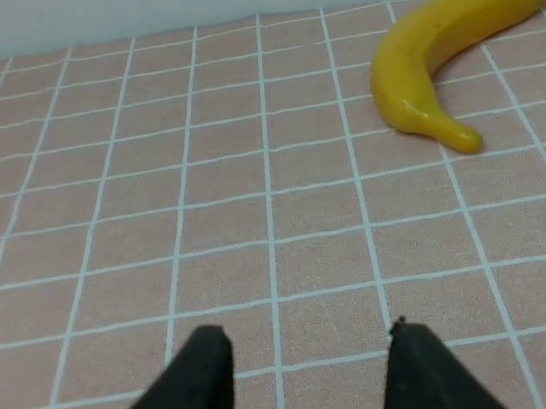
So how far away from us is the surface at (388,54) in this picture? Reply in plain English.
The camera is separated from the surface at (388,54) by 43.7 cm.

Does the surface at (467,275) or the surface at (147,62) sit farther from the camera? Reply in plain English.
In terms of distance to the camera, between the surface at (467,275) and the surface at (147,62) the larger belongs to the surface at (147,62).

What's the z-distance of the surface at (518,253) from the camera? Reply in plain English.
The range from the camera to the surface at (518,253) is 33.7 cm.

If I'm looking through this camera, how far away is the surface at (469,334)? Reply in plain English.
From where the picture was taken, the surface at (469,334) is about 30.6 cm away.

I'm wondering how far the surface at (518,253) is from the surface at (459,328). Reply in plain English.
A straight line from the surface at (459,328) to the surface at (518,253) would be 5.0 cm long.

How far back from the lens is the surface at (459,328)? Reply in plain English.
The distance between the camera and the surface at (459,328) comes out to 31.0 cm.

